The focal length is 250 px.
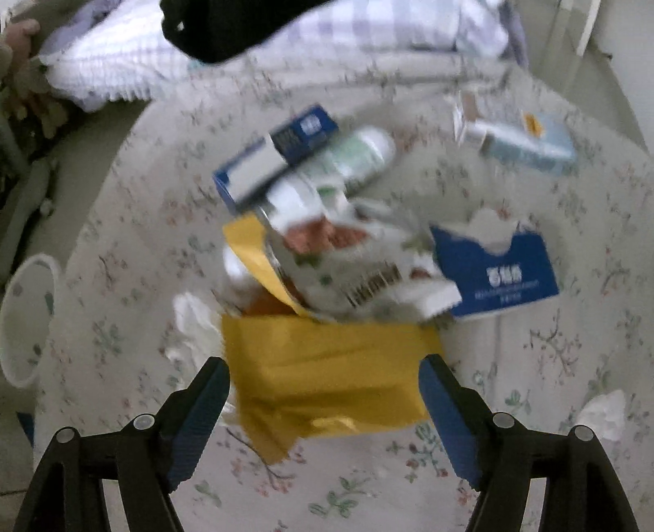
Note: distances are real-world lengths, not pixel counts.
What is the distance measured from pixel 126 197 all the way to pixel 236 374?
0.272 metres

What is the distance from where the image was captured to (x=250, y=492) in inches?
5.34

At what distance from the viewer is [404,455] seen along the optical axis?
13.5 centimetres

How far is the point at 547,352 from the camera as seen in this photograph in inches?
5.50

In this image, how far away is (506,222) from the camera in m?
0.176

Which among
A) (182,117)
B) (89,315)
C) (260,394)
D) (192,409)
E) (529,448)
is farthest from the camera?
(182,117)

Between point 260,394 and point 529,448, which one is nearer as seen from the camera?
point 529,448

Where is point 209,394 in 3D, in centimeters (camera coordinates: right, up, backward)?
(-4.0, -4.3, -8.3)

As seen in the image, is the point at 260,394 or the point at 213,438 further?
the point at 213,438

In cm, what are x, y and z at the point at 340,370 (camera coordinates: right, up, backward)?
(0.8, -4.6, -12.1)

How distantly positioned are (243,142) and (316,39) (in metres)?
0.127

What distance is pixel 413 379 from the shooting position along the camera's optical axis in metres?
0.120

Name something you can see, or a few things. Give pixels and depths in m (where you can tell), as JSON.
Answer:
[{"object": "white-green bottle", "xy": [359, 157], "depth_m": 0.171}, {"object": "white snack bag", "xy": [348, 261]}, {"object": "yellow packet", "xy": [327, 388], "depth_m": 0.120}, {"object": "blue tissue box", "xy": [498, 273], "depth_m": 0.145}]

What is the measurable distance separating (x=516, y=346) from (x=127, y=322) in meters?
0.304

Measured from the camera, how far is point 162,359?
0.178 m

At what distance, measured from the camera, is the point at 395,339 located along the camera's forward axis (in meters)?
0.126

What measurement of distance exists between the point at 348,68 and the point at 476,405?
0.259 m

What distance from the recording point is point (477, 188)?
18.9 centimetres
